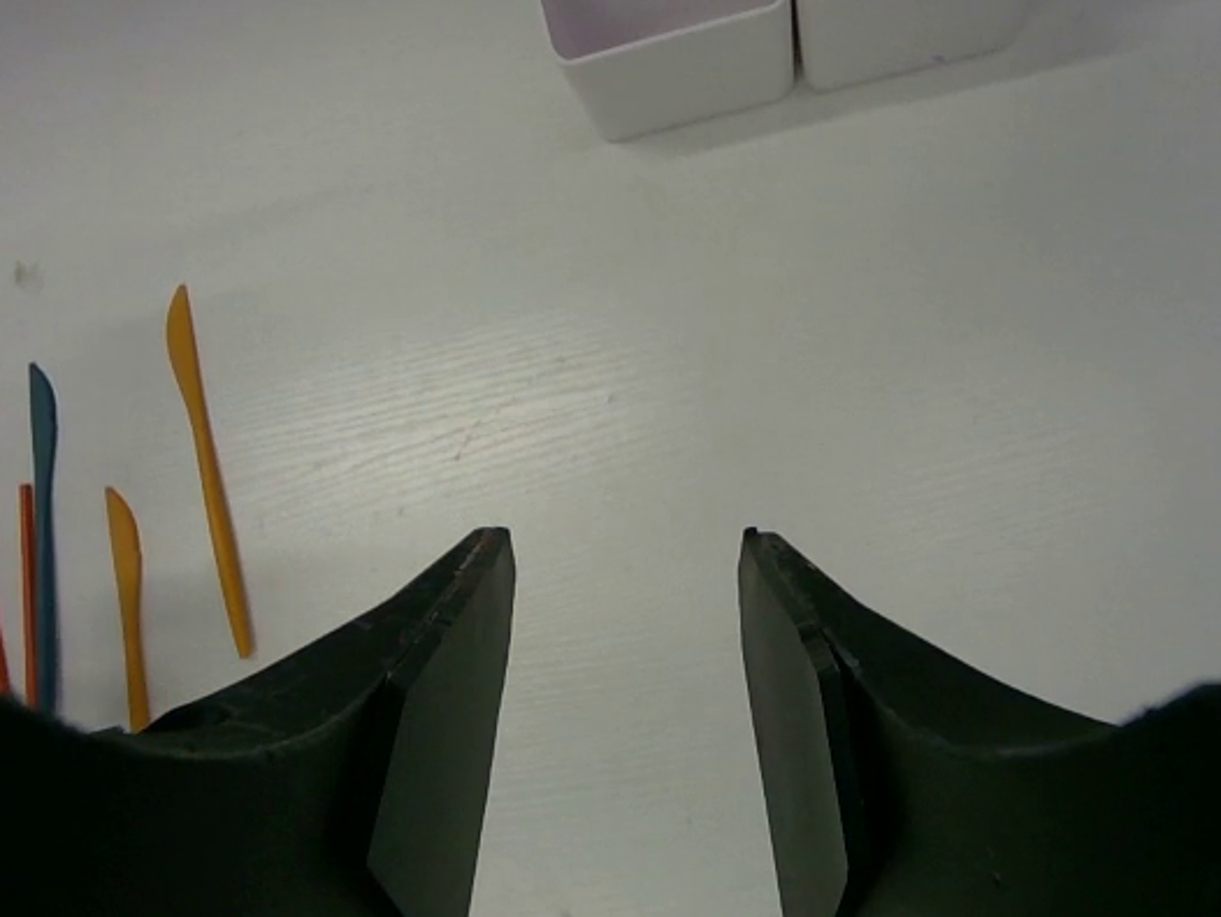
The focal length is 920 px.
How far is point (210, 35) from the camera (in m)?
0.482
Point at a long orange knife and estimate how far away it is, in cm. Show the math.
Pixel: (207, 472)
Opposite edges: (172, 295), (244, 657)
Size in pixels = sqrt((244 - 172)**2 + (657 - 295)**2) = 369 px
Physical size ~ 18.4 cm
Distance = focal length * physical size / size in pixels = 920 * 18.4 / 369 = 45.9 cm
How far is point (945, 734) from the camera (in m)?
0.064
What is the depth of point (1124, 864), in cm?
4.1
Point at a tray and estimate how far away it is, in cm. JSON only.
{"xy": [676, 56], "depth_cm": 35.8}
